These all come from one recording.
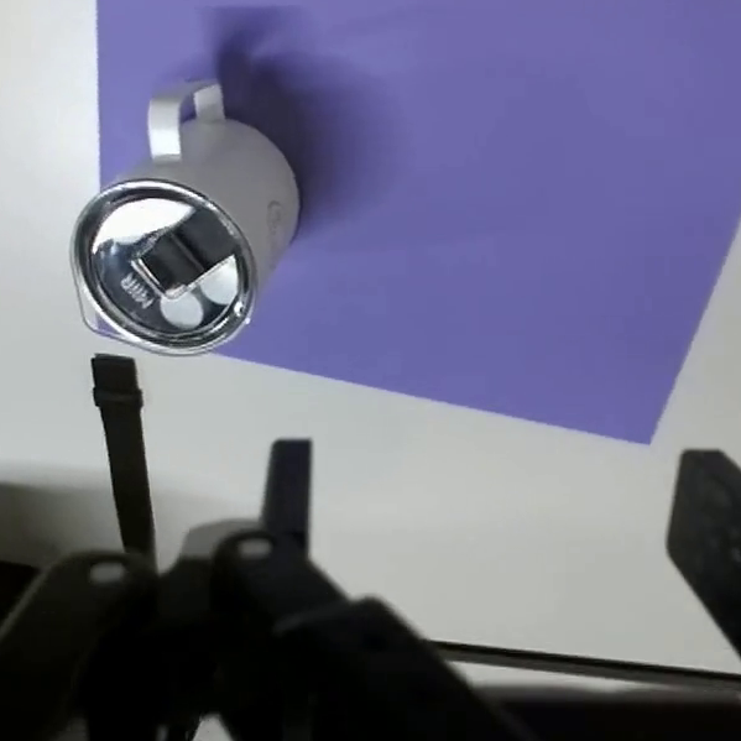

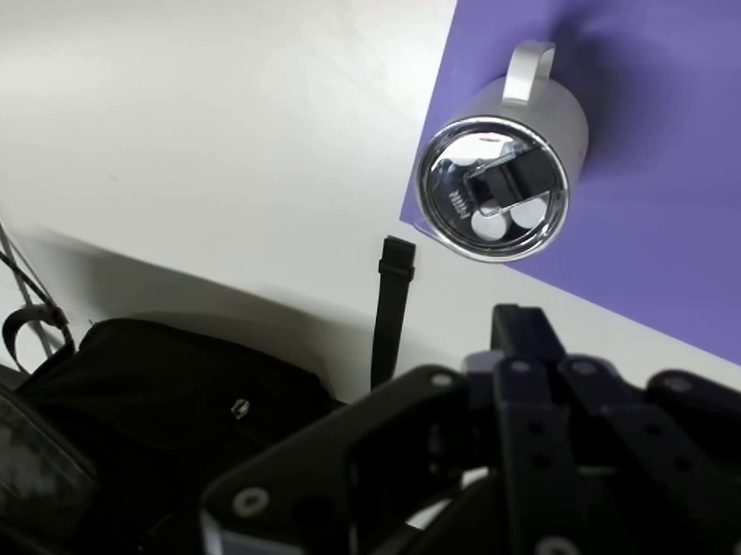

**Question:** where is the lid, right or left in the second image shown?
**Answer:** Right.

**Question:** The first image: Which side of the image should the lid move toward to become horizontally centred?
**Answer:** Right.

